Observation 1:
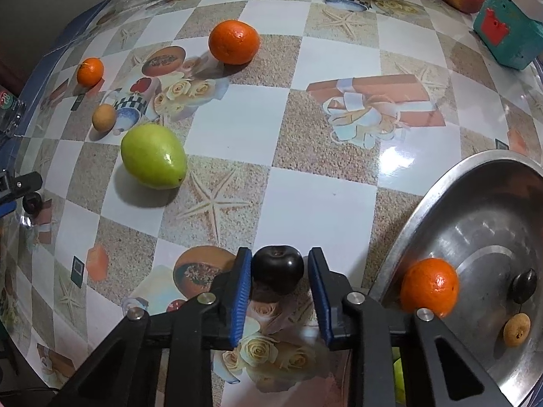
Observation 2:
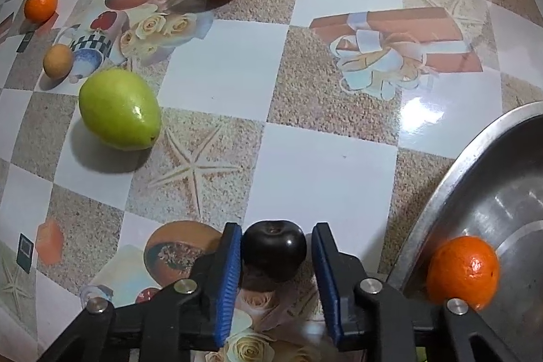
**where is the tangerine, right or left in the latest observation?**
Right.

